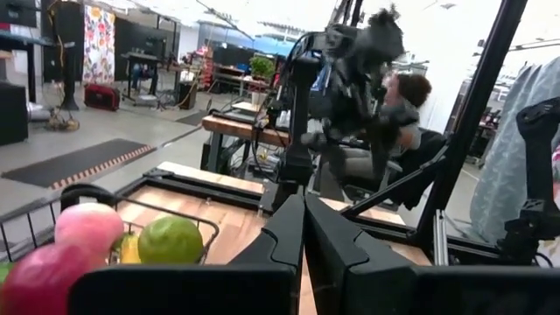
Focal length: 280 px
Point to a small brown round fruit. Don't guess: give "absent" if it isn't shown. absent
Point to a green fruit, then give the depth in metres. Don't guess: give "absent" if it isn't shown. x=171, y=241, 0.32 m
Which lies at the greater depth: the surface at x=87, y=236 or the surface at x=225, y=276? surface at x=87, y=236
